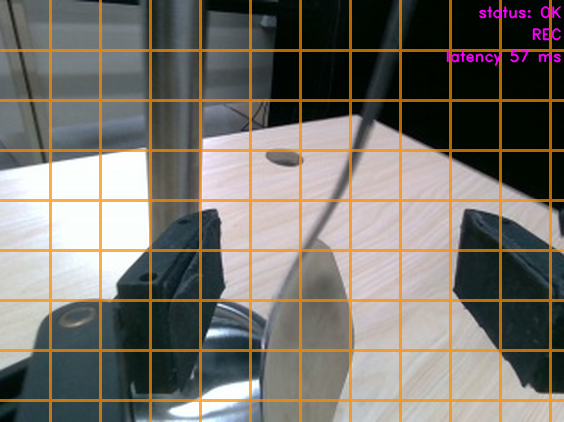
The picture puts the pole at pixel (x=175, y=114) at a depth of 11.8 cm.
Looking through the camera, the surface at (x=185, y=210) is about 13.9 cm away.
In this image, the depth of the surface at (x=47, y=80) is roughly 121.0 cm.
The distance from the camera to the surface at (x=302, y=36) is 126.5 cm.
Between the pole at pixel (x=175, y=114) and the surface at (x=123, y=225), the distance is 24.4 cm.
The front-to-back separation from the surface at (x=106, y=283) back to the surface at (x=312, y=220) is 10.2 cm.
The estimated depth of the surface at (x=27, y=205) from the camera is 34.0 cm.
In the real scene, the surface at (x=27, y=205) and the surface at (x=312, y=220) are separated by 25.5 cm, point to point.
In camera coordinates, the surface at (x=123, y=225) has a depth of 33.5 cm.
